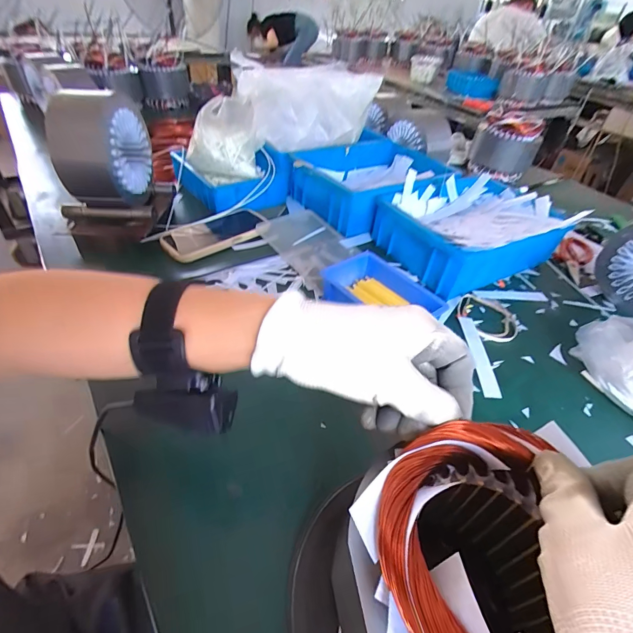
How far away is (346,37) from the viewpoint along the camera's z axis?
68.74 inches

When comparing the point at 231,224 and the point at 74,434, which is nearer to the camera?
the point at 231,224

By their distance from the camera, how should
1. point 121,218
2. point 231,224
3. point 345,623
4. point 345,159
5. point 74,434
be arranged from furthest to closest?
point 74,434, point 345,159, point 231,224, point 121,218, point 345,623

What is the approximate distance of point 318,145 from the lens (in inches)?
28.06

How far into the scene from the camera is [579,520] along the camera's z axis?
15.3 centimetres

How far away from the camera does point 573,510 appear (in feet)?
0.53

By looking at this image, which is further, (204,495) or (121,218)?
(121,218)

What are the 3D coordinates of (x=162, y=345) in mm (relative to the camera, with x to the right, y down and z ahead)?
(-97, 18, 228)

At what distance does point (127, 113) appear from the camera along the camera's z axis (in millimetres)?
518

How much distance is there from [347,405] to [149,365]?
20.6 centimetres

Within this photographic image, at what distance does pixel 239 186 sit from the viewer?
62.7 cm

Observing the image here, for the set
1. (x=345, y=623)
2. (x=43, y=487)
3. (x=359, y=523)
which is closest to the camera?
(x=359, y=523)

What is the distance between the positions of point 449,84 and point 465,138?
0.60 m

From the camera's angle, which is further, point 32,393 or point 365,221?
point 32,393

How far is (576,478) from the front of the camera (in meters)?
0.18

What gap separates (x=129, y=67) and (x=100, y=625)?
1.30 metres

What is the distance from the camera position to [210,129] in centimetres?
66.4

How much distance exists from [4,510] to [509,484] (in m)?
1.34

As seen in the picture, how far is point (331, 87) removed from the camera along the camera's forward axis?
0.66 metres

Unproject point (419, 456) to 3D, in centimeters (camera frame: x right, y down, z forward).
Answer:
(5.7, 7.7, 20.1)

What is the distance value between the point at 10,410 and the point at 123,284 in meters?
1.35

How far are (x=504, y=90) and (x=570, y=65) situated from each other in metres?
0.26

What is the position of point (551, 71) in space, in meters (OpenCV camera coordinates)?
(0.843, -0.878, 1.300)
